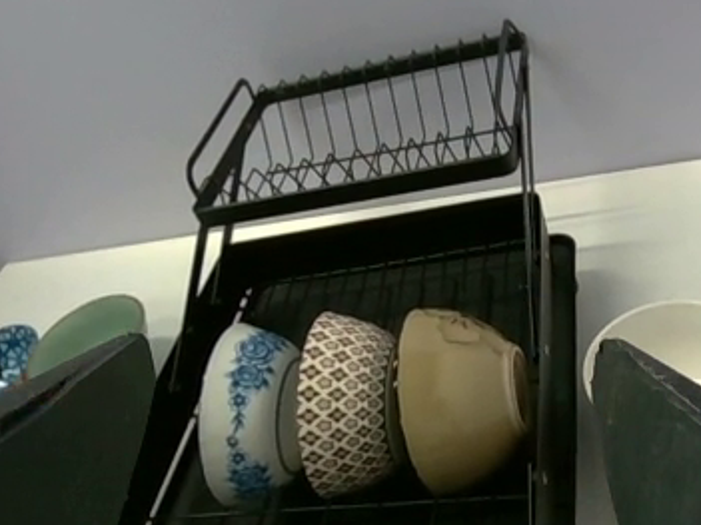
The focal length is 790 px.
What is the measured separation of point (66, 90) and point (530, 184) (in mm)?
527

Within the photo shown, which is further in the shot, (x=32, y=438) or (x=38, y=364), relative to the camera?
(x=38, y=364)

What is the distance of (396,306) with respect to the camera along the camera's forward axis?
2.155 feet

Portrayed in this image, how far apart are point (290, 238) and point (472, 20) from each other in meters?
0.249

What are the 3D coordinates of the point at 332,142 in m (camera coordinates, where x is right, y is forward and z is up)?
(-0.017, 0.787, 0.120)

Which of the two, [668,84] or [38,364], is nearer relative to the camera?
[668,84]

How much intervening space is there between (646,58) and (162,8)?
448 mm

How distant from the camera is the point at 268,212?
24.64 inches

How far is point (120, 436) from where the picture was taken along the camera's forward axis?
0.135 m

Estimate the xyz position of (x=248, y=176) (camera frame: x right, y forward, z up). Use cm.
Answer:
(-9.5, 74.6, 8.1)

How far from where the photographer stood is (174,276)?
2.904 ft

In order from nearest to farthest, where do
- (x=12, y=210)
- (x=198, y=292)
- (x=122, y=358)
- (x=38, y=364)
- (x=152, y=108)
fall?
(x=122, y=358), (x=198, y=292), (x=38, y=364), (x=152, y=108), (x=12, y=210)

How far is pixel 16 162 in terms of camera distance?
3.079ft

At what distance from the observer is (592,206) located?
2.350ft

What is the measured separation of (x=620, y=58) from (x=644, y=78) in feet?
0.094

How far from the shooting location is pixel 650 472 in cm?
11.2

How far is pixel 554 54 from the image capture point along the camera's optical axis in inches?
26.95

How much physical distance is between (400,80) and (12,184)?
51.5 centimetres

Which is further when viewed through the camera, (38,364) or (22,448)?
(38,364)

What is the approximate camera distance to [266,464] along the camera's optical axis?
0.481 meters

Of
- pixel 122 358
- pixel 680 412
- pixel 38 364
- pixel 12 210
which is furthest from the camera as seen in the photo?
pixel 12 210

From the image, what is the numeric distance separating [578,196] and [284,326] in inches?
11.84

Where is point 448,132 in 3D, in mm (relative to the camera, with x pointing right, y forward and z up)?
(94, 745, 124)
